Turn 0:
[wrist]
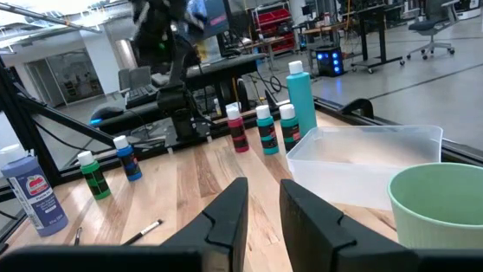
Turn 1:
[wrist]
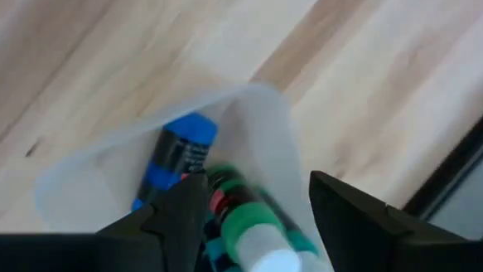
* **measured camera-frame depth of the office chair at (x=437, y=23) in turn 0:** 4.03 m
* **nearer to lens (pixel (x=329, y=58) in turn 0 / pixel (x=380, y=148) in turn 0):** pixel (x=380, y=148) in turn 0
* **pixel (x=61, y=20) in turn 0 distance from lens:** 4.14 m
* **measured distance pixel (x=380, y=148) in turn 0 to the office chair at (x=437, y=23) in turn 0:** 4.71 m
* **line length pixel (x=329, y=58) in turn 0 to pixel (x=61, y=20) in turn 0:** 4.09 m
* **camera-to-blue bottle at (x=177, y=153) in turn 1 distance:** 0.17 m
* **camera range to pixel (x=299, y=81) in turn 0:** 0.53 m
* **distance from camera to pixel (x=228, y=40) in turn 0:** 1.49 m
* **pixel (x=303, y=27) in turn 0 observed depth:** 4.76 m
